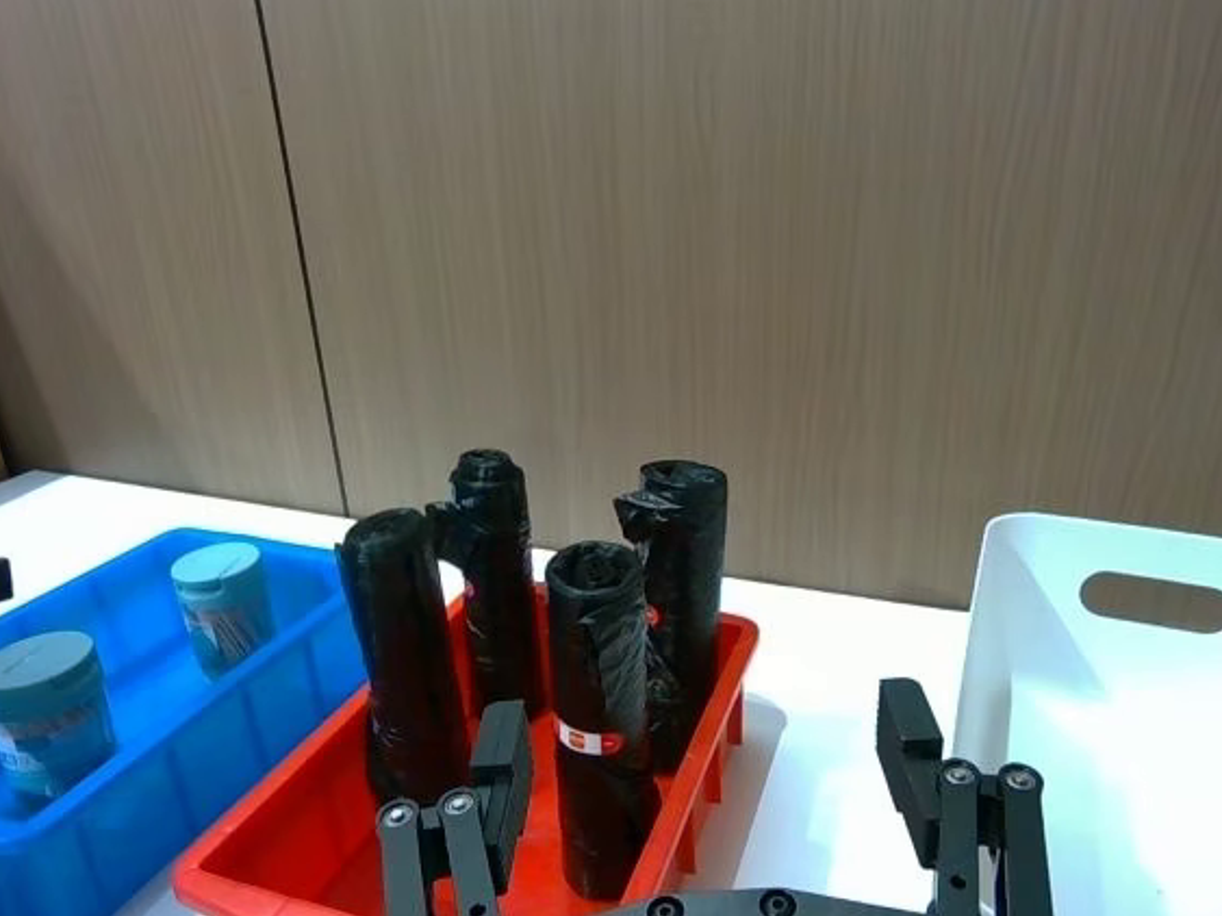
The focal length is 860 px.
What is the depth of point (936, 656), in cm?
56.8
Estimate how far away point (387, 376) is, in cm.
70.3
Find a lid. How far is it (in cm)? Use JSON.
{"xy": [44, 665], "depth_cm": 41.5}
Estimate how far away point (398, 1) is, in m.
0.588
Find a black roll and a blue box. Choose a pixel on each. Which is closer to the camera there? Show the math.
Black roll: at (608, 795), depth ≈ 36.0 cm
Blue box: at (198, 739), depth ≈ 41.2 cm
Depths: 36.0 < 41.2
Answer: black roll
